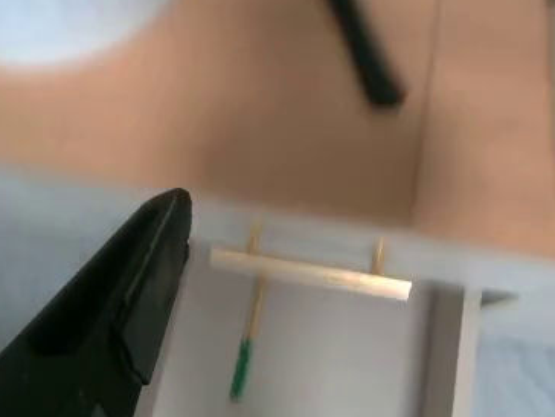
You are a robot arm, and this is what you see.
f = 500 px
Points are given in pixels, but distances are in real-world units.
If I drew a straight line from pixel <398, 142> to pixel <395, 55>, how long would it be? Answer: They're about 54 mm apart.
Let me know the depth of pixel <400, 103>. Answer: Approximately 262 mm.
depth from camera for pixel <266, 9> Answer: Roughly 286 mm.
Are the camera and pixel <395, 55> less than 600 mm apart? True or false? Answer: true
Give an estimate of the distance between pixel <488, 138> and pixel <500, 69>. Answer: roughly 44 mm
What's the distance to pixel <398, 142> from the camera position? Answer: 254 mm, roughly.
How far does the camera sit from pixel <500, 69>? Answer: I'd say 264 mm.
